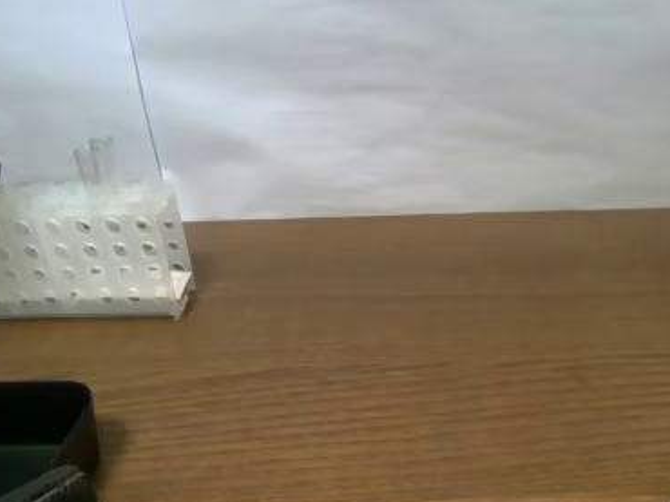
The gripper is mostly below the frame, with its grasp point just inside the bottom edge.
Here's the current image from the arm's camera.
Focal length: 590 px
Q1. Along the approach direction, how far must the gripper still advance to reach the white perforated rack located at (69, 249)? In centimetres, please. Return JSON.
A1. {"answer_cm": 30.9}

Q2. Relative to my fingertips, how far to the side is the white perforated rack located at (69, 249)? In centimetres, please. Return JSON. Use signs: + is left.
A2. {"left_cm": 25.4}

